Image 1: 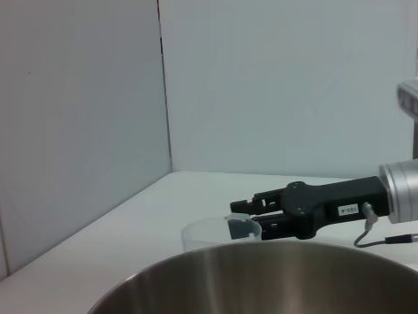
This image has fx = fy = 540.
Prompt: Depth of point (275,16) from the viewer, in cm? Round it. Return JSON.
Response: {"value_cm": 81}

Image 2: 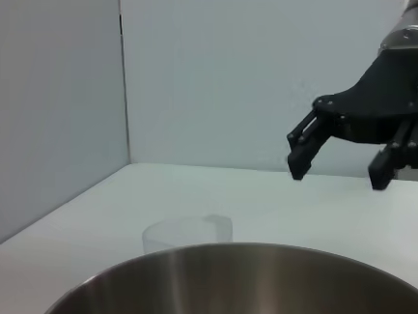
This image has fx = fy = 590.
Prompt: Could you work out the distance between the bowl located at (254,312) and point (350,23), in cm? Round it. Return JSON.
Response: {"value_cm": 50}

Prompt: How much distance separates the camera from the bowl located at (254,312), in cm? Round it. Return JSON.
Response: {"value_cm": 40}

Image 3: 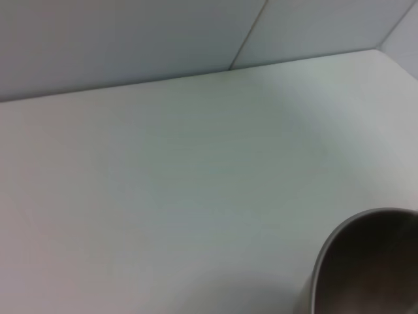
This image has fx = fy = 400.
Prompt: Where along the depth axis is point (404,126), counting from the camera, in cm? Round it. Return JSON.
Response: {"value_cm": 55}

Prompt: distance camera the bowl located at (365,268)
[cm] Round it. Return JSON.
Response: {"value_cm": 28}

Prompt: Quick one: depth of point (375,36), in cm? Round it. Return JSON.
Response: {"value_cm": 68}

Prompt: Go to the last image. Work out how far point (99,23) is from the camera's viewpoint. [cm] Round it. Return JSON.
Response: {"value_cm": 30}

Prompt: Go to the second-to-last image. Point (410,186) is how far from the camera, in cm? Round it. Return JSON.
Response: {"value_cm": 78}

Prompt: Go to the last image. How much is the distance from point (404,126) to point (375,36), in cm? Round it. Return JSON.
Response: {"value_cm": 21}

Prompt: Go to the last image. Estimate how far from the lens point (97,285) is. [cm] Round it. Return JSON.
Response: {"value_cm": 24}

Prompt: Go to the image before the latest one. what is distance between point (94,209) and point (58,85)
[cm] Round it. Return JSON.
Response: {"value_cm": 16}

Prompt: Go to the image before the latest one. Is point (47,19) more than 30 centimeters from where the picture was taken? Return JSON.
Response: {"value": true}

